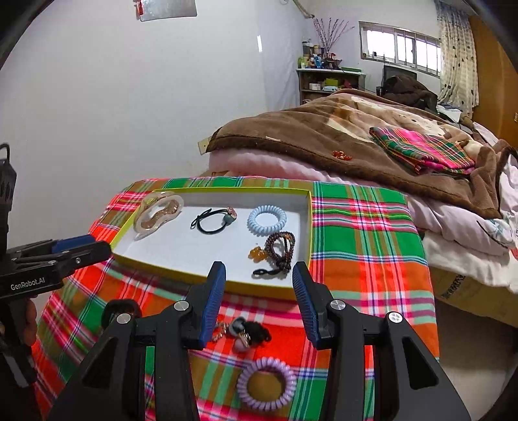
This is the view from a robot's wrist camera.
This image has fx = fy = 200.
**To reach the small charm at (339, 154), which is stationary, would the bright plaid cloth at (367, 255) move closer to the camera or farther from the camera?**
farther

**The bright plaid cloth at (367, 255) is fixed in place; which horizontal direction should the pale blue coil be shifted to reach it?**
right

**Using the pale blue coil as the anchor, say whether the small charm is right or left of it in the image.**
right

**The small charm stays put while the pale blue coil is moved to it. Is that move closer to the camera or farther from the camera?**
farther

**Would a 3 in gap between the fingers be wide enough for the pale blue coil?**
yes

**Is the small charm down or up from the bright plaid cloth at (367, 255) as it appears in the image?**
up

